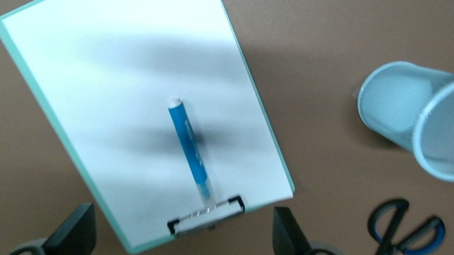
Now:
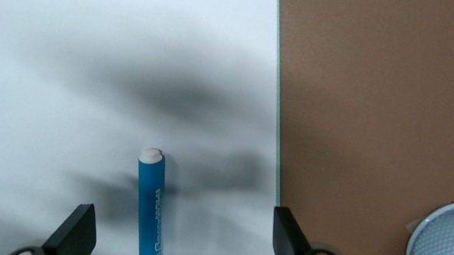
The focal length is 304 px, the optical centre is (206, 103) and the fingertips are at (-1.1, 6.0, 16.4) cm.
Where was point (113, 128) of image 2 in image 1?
[146, 92]
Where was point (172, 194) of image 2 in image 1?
[195, 121]
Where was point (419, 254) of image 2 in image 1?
[366, 110]
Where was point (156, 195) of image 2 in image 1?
[185, 124]
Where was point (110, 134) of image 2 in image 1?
[146, 96]
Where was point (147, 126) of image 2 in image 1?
[166, 86]
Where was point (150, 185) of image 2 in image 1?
[179, 120]
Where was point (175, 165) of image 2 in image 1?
[190, 104]
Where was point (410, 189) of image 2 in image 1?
[345, 70]
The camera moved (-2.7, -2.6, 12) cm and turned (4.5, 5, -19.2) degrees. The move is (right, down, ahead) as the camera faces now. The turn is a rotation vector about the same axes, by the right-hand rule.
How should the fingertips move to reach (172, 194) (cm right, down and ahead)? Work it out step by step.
Match in image 1: (195, 121)
Lens distortion: small
Corrected for the turn = (195, 121) rotated by (-4.5, -5, 19.2) degrees = (159, 136)
Shift in y = 136 − 194 = -58 px
Pixels from centre = 136 − 103 = 33 px
Depth = (focal length × move down − pixels from centre × move ahead) / shift = (304 × (-2.6) − 33 × 12) / (-58) = (-790.4 − 396) / (-58) = -1186.4 / (-58) = 20.5 cm
Right of the camera = (x − centre x) × depth / focal length = (172 − 206) × 20.5 / 304 = -2.3 cm
Down from the camera = (y − centre y) × depth / focal length = (194 − 103) × 20.5 / 304 = 6.1 cm
Offset = (right, down, depth) − fingertips = (-2.3, 6.1, 20.5) − (-1.1, 6.0, 16.4) = (-1.2, 0.1, 4.1) cm
Would the fingertips close on that exact spot? no
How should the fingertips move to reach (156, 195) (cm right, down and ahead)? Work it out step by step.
Match in image 1: (185, 124)
Lens distortion: small
Corrected for the turn = (185, 124) rotated by (-4.5, -5, 19.2) degrees = (148, 135)
Shift in y = 135 − 195 = -60 px
Pixels from centre = 135 − 103 = 32 px
Depth = (focal length × move down − pixels from centre × move ahead) / shift = (304 × (-2.6) − 32 × 12) / (-60) = (-790.4 − 384) / (-60) = -1174.4 / (-60) = 19.6 cm
Right of the camera = (x − centre x) × depth / focal length = (156 − 206) × 19.6 / 304 = -3.2 cm
Down from the camera = (y − centre y) × depth / focal length = (195 − 103) × 19.6 / 304 = 5.9 cm
Offset = (right, down, depth) − fingertips = (-3.2, 5.9, 19.6) − (-1.1, 6.0, 16.4) = (-2.1, -0.1, 3.2) cm
Would the fingertips close on that exact spot? no
